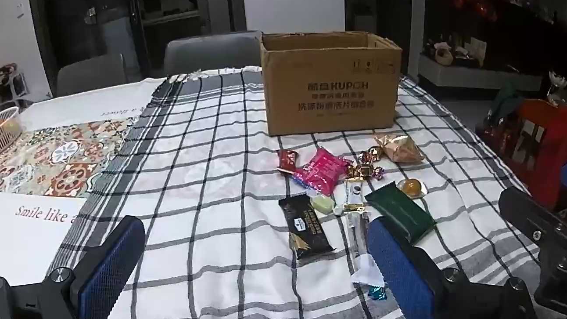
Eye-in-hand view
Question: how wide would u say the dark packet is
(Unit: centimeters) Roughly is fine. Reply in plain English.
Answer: Maybe 4 cm.

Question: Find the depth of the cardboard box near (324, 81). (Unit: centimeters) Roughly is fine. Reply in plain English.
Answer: Its depth is about 41 cm.

